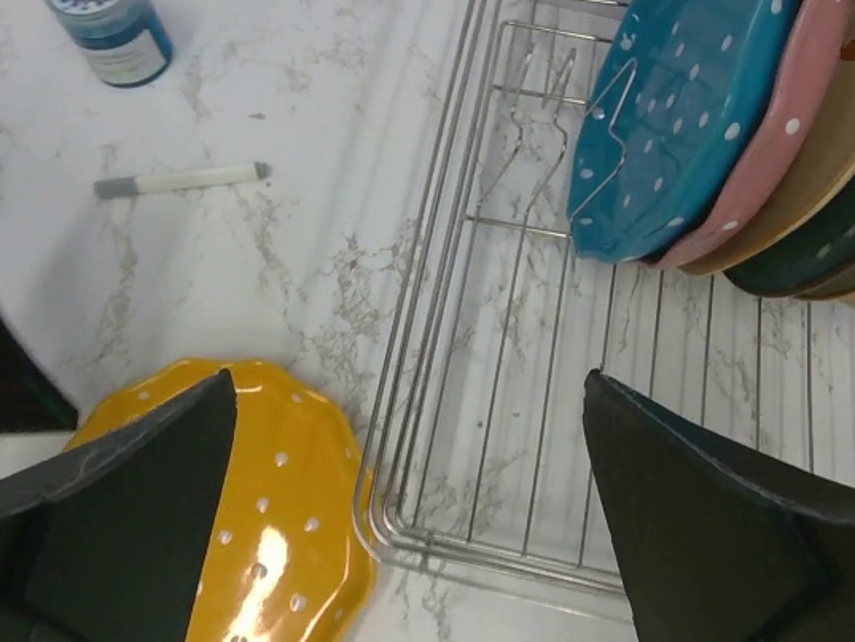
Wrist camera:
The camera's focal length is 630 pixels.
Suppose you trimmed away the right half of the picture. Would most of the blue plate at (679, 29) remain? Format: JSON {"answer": "no"}
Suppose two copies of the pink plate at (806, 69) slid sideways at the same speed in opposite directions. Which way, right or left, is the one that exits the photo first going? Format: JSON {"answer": "right"}
